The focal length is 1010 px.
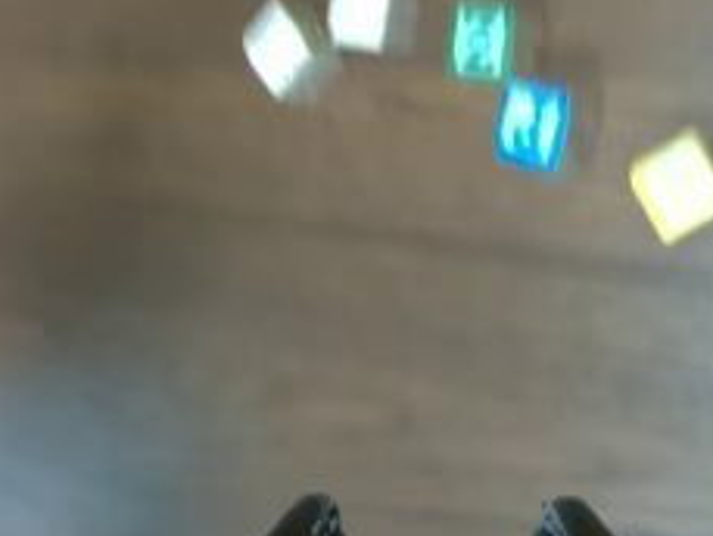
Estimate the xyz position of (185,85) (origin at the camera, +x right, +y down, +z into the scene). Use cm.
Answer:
(-9.7, -10.5, 58.0)

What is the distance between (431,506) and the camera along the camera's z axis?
0.491 m

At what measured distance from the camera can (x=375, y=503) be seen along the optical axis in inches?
20.16

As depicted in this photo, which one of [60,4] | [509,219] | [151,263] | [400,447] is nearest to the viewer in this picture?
[509,219]

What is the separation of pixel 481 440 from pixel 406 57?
18.6 centimetres

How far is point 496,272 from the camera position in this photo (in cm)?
46.3

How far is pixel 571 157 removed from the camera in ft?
1.432

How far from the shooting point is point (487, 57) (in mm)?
426

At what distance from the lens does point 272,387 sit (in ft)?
1.803

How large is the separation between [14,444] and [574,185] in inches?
17.03

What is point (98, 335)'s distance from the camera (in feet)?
2.078

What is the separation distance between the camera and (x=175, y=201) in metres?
0.589

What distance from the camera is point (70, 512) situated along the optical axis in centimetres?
65.6

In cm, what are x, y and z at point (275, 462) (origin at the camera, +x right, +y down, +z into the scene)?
(-4.1, 10.2, 55.0)

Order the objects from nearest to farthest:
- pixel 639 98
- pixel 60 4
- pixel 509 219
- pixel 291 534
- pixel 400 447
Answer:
1. pixel 291 534
2. pixel 639 98
3. pixel 509 219
4. pixel 400 447
5. pixel 60 4

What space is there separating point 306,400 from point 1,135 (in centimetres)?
30.2

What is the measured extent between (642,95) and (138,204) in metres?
0.316

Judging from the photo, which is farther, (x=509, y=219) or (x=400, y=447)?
(x=400, y=447)

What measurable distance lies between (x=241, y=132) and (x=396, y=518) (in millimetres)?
219

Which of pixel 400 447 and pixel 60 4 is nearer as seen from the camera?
pixel 400 447

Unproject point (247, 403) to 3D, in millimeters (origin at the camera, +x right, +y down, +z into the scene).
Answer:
(-57, 72, 561)

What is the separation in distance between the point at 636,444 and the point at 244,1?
0.310 meters
